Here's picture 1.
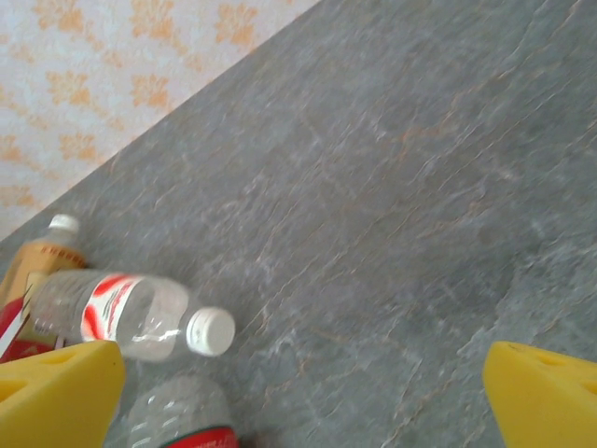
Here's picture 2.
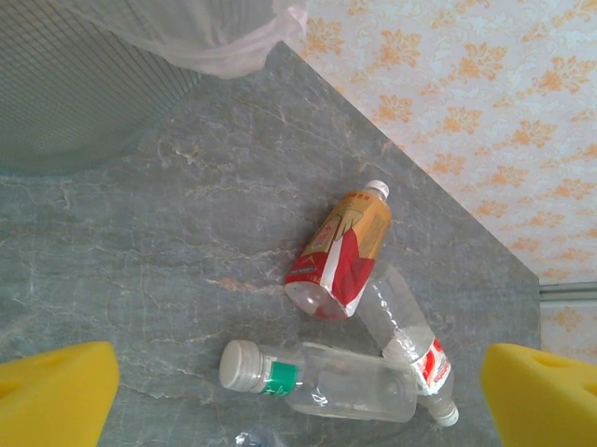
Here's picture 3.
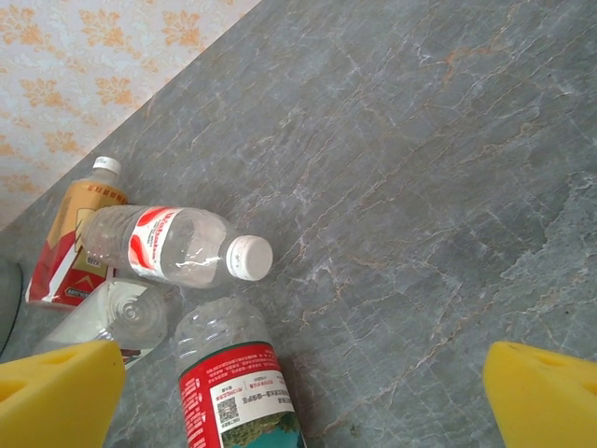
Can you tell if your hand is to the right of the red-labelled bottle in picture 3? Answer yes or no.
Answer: Yes.
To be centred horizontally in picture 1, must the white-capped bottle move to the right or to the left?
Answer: right
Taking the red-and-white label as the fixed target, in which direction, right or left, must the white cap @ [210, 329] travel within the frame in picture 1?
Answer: left
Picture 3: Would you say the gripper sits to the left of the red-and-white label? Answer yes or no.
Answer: No.
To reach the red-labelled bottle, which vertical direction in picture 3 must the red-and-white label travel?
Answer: down
